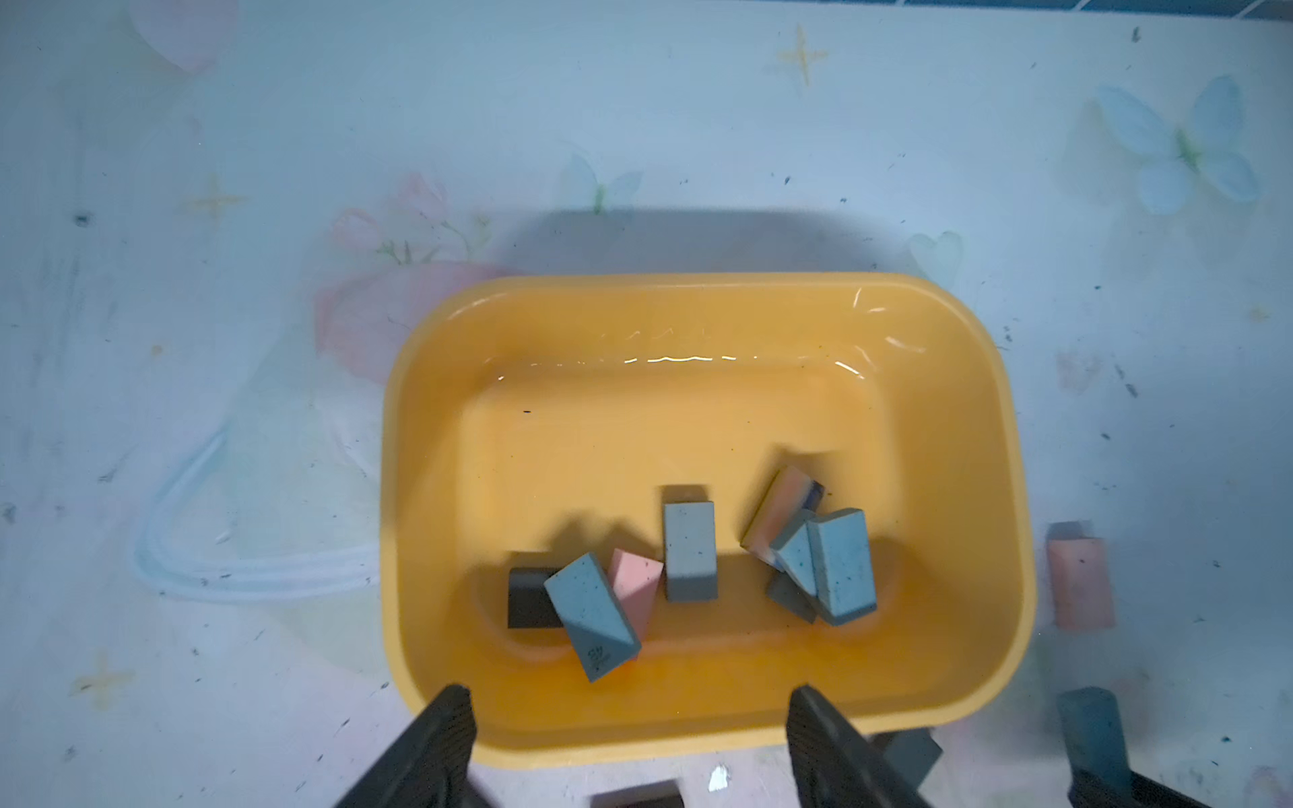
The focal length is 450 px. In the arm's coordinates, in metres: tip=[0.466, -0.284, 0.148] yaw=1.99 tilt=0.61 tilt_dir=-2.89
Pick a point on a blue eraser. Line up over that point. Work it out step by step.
Blue eraser: pixel (581, 596)
Where the gripper would land: (608, 581)
Offset right in the image ≈ -0.011 m
Offset up in the image ≈ -0.005 m
Image right, in the arm's axes = (cos(yaw), sin(yaw)) = (cos(1.99), sin(1.99)) = (-0.407, 0.913)
Image up, in the arm's axes = (-sin(yaw), cos(yaw)) = (-0.913, -0.407)
Move = offset right × image right + offset up × image up = -0.011 × (-0.407, 0.913) + (-0.005) × (-0.913, -0.407) = (0.009, -0.008) m
New position = tip + move = (0.466, -0.284) + (0.009, -0.008) = (0.475, -0.292) m
Distance to move = √(0.009² + (-0.008)²) = 0.012 m
Lined up to begin with (within 0.02 m)? 0.012 < 0.02, so yes
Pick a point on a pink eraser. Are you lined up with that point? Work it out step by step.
Pink eraser: pixel (1079, 567)
Where the gripper would land: (608, 581)
Offset right in the image ≈ 0.249 m
Offset up in the image ≈ -0.001 m
Image right, in the arm's axes = (cos(yaw), sin(yaw)) = (cos(1.99), sin(1.99)) = (-0.407, 0.913)
Image up, in the arm's axes = (-sin(yaw), cos(yaw)) = (-0.913, -0.407)
Move = offset right × image right + offset up × image up = 0.249 × (-0.407, 0.913) + (-0.001) × (-0.913, -0.407) = (-0.100, 0.228) m
New position = tip + move = (0.466, -0.284) + (-0.100, 0.228) = (0.366, -0.056) m
Distance to move = √((-0.100)² + 0.228²) = 0.249 m
Lined up (within 0.02 m)? 0.249 ≥ 0.02, so no
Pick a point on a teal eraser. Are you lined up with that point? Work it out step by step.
Teal eraser: pixel (689, 517)
Where the gripper would land: (608, 581)
Offset right in the image ≈ 0.040 m
Offset up in the image ≈ 0.025 m
Image right, in the arm's axes = (cos(yaw), sin(yaw)) = (cos(1.99), sin(1.99)) = (-0.407, 0.913)
Image up, in the arm's axes = (-sin(yaw), cos(yaw)) = (-0.913, -0.407)
Move = offset right × image right + offset up × image up = 0.040 × (-0.407, 0.913) + 0.025 × (-0.913, -0.407) = (-0.039, 0.026) m
New position = tip + move = (0.466, -0.284) + (-0.039, 0.026) = (0.427, -0.258) m
Distance to move = √((-0.039)² + 0.026²) = 0.047 m
Lined up (within 0.02 m)? 0.047 ≥ 0.02, so no
